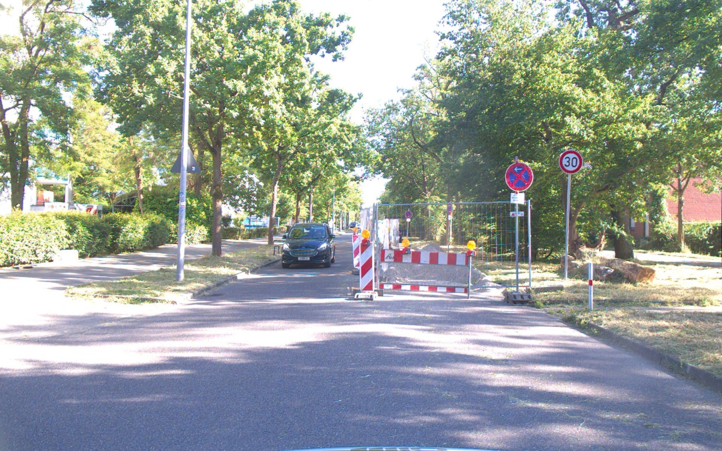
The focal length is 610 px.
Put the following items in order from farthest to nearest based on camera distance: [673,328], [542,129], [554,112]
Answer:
[542,129], [554,112], [673,328]

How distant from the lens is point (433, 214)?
170 feet

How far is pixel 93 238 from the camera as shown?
22.9 meters

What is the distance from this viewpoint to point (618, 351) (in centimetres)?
785

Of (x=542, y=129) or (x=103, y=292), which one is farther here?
(x=542, y=129)

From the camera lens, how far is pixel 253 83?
65.5 feet

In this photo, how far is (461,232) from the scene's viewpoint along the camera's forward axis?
154ft

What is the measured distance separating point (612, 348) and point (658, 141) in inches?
564

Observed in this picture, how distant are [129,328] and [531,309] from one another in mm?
7274

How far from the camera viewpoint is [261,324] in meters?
9.73

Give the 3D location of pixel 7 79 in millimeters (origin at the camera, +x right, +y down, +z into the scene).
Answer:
(-13021, -4907, 21999)

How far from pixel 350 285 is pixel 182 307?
5.10 meters

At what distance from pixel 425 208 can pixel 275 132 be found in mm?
34928

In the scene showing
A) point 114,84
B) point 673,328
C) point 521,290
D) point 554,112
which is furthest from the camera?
point 114,84

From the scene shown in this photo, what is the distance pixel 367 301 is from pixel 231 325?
3.54 metres

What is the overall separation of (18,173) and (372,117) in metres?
35.0

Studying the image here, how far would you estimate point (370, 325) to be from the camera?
31.0 ft

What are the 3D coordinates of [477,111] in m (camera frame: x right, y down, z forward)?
(3.86, -3.66, 21.14)

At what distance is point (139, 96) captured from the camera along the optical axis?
21388 mm

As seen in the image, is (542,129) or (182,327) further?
(542,129)

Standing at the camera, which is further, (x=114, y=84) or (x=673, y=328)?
(x=114, y=84)

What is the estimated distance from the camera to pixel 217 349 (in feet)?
25.0

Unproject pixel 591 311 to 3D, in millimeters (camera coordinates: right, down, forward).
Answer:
(3849, 1469, 10421)
